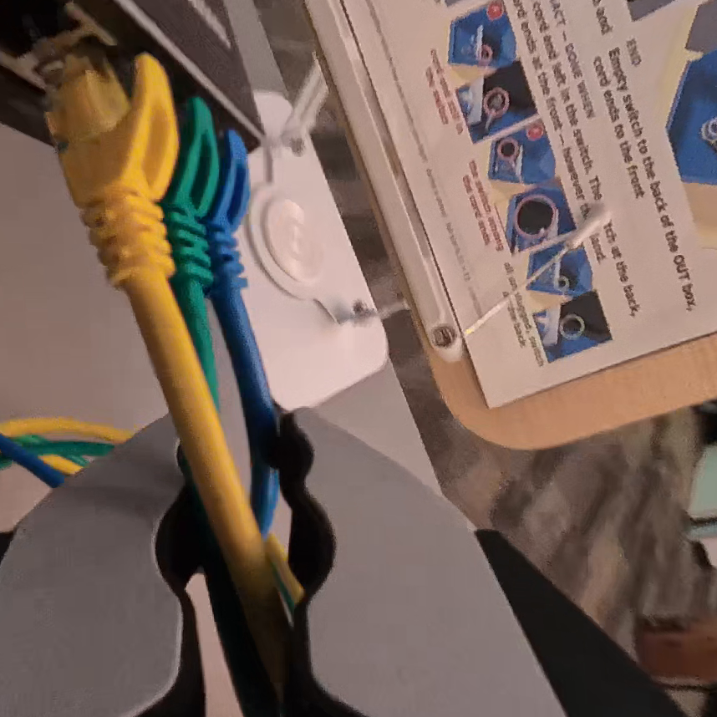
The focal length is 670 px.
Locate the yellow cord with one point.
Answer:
(190, 402)

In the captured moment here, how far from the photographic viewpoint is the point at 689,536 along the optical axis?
3972mm

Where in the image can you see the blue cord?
[246,349]

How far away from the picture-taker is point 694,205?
0.35 meters

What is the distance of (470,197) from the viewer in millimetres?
362

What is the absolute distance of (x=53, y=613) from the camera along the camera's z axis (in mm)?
74

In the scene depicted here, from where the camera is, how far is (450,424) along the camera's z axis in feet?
7.16

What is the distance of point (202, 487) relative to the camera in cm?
9.2

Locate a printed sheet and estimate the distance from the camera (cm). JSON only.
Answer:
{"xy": [712, 46], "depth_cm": 34.4}
